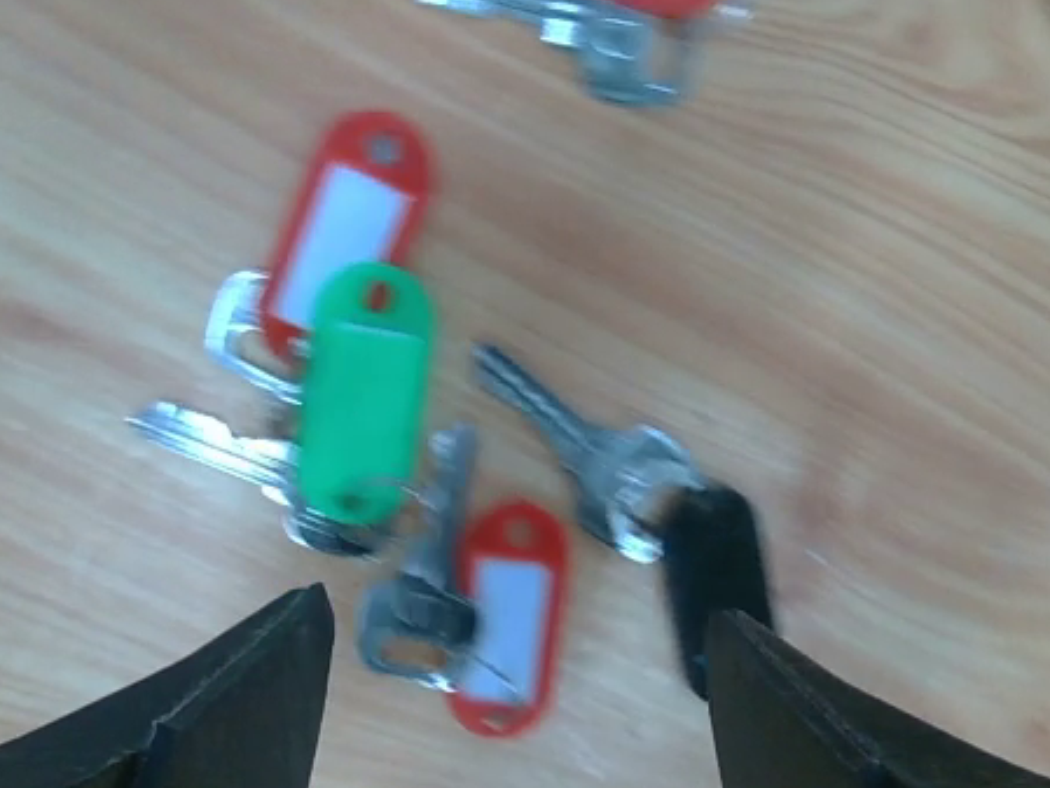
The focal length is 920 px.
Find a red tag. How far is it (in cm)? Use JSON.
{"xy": [365, 188], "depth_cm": 16.7}
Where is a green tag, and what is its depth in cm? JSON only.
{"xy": [375, 316], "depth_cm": 16.8}
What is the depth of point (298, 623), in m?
0.130
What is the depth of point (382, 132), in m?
0.167
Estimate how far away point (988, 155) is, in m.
0.180
